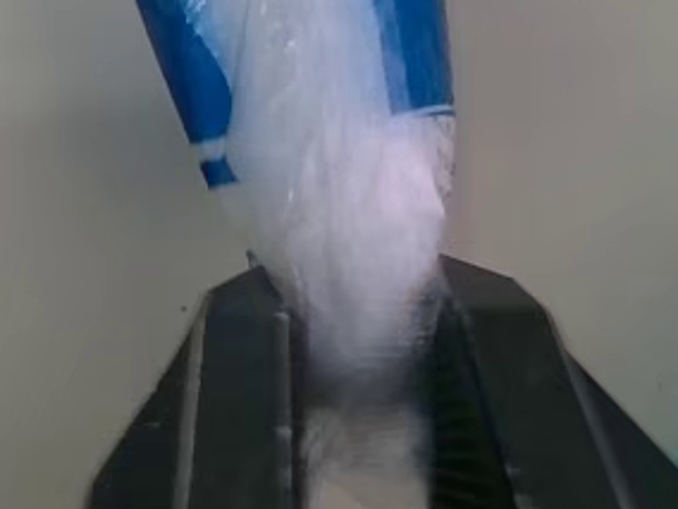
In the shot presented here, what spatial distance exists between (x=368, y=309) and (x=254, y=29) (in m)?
0.028

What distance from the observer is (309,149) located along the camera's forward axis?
0.272 feet

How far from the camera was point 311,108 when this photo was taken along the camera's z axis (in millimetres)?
84

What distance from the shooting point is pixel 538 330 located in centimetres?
7.7

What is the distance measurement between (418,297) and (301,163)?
0.016m

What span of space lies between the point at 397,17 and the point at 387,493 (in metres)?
0.044

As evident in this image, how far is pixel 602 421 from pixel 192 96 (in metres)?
0.047

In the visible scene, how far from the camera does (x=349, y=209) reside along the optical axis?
3.21 inches

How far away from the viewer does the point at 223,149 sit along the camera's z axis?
0.087 m

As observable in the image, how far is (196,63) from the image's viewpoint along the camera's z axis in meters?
0.088

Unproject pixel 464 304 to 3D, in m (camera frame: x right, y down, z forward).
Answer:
(0.010, 0.004, 0.080)

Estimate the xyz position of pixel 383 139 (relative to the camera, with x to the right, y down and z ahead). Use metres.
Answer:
(0.004, -0.010, 0.083)

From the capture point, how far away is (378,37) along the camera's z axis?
0.086 m

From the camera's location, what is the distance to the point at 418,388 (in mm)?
83

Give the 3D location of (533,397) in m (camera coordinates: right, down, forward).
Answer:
(0.014, 0.010, 0.069)

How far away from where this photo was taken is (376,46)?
0.282ft
